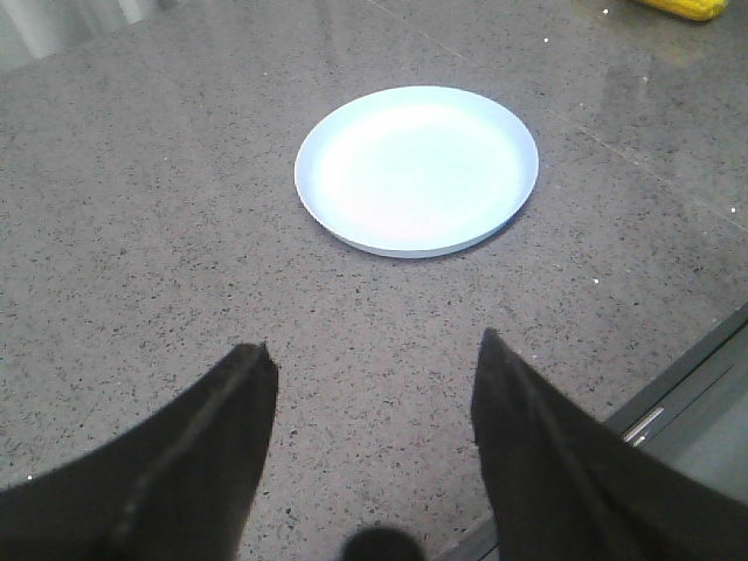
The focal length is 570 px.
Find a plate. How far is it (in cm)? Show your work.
Location: (414, 172)
Edges: (295, 172), (537, 172)
Size in the image = 537 - 295 = 242 px
Actual size ≈ 18.1 cm
Distance from the camera = focal length * actual size / size in the image = 570 * 18.1 / 242 = 42.6 cm
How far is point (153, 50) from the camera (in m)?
0.614
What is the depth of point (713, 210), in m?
0.402
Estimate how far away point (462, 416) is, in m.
0.324
